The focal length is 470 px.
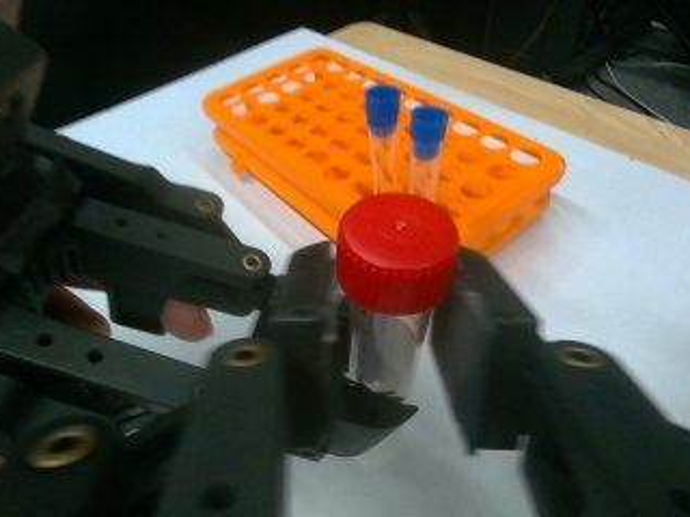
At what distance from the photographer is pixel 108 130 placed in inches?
17.19

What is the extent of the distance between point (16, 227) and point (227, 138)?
277 millimetres

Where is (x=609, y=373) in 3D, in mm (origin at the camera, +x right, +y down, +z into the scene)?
(37, 16, 65)

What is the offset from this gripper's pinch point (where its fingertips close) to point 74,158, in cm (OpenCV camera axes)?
(-7.5, -3.2, 0.4)

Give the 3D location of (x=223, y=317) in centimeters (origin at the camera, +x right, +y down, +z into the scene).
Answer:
(-7.1, 3.5, 27.2)

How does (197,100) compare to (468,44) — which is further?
(468,44)

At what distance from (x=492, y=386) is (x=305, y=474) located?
16.1 cm

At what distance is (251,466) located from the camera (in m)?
0.048

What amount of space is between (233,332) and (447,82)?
13.77 inches

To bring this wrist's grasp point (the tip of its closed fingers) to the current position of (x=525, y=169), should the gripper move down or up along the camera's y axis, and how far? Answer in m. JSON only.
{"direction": "up", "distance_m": 0.057}

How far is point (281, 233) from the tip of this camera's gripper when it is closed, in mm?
214

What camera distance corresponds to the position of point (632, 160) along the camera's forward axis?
340mm

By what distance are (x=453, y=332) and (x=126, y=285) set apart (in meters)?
0.087

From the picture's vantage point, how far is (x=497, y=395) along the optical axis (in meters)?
0.074

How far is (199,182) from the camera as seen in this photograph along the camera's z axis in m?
0.368

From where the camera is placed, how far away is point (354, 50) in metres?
0.502

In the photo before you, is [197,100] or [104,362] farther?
[197,100]

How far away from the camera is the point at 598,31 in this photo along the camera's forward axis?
1551 mm

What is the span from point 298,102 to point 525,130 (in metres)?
0.182

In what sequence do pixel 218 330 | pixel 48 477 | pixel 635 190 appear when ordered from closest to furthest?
1. pixel 48 477
2. pixel 218 330
3. pixel 635 190

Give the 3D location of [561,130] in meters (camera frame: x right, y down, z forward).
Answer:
(0.188, -0.111, 0.408)

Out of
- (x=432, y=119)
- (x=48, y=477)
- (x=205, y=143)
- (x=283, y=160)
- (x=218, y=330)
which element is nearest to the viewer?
(x=48, y=477)

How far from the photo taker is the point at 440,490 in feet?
0.659

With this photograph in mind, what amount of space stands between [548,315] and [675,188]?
0.489 ft

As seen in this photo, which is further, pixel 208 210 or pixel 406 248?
pixel 208 210

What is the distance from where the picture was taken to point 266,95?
36.0 centimetres

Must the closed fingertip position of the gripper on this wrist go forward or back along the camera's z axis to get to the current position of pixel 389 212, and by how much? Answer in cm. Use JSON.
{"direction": "back", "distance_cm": 3.8}
